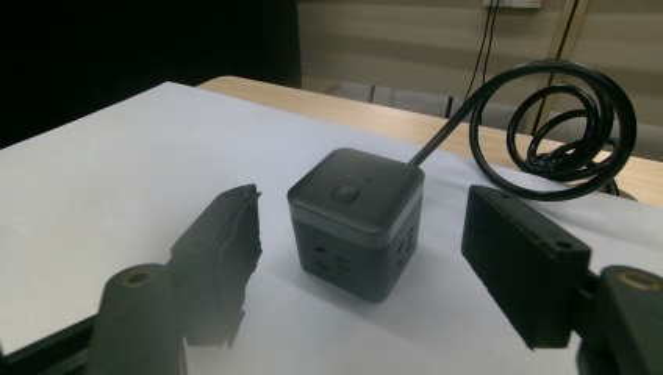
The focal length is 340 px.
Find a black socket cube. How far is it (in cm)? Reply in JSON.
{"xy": [355, 224], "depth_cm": 16.0}
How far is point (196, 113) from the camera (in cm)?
40.9
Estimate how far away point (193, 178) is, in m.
0.298
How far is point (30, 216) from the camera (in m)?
0.274
